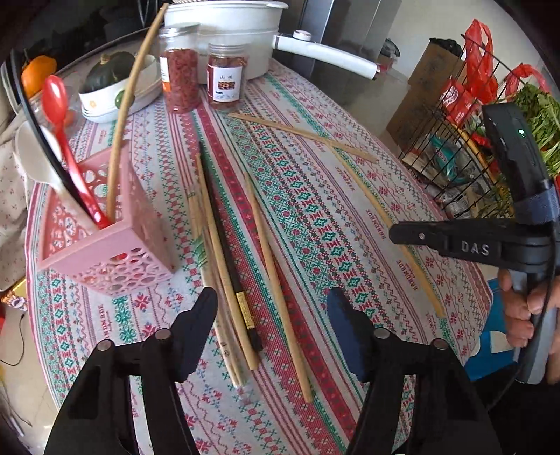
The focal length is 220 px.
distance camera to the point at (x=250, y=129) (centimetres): 27.9
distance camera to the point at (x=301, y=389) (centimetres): 14.9
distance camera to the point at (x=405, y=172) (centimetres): 29.3
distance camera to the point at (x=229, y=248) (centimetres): 19.4
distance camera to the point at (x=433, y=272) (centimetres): 21.4
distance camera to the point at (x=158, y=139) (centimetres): 24.6
